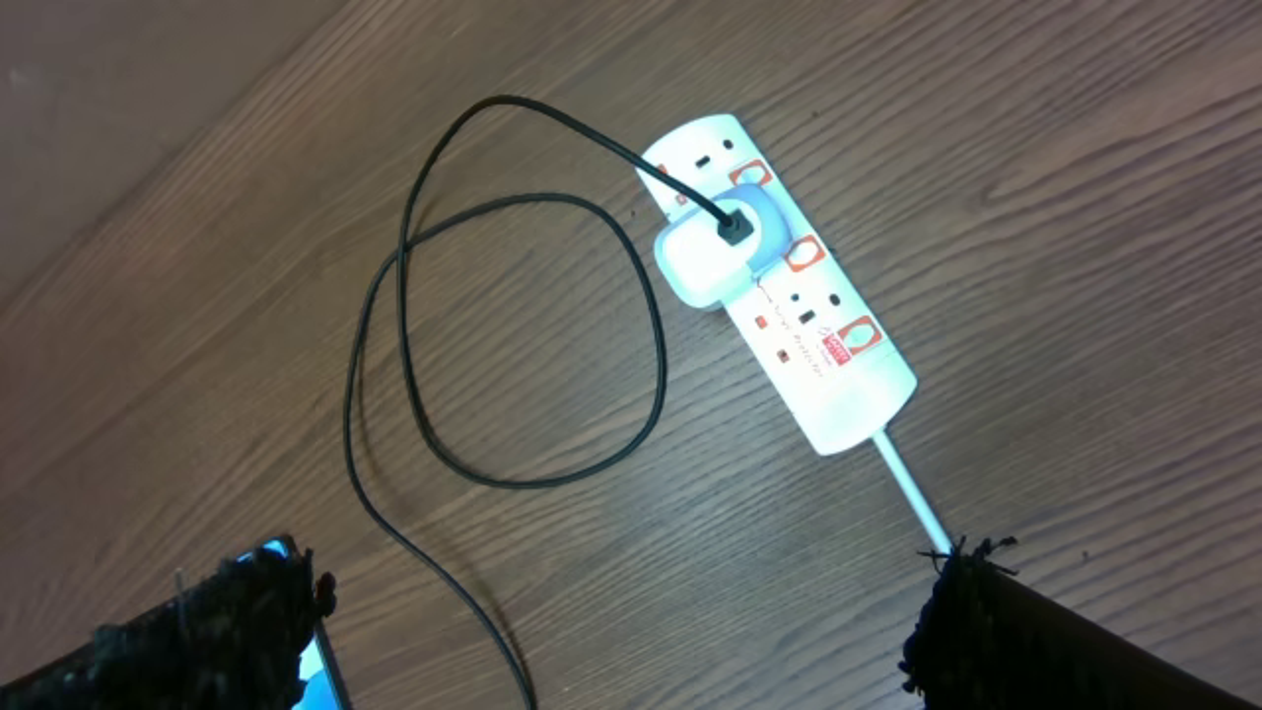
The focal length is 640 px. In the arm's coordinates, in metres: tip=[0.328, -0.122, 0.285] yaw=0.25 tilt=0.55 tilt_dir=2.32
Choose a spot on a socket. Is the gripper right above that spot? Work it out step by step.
Socket: at (829, 344)
Going straight down, the gripper lands at: (767, 434)
Gap right in the picture ≈ 0.035 m
Gap up in the picture ≈ 0.052 m
Picture right, in the arm's axes = (cos(yaw), sin(yaw)) = (cos(0.25), sin(0.25)) = (0.969, 0.247)
Picture up, in the arm's axes = (-sin(yaw), cos(yaw)) = (-0.247, 0.969)
Move = gap right × picture right + gap up × picture up = 0.035 × (0.969, 0.247) + 0.052 × (-0.247, 0.969) = (0.021, 0.059) m
Target = tip + move = (0.328, -0.122) + (0.021, 0.059) = (0.349, -0.063) m
Distance to move = √(0.021² + 0.059²) = 0.063 m
Lined up (within 0.02 m)? 0.063 ≥ 0.02, so no
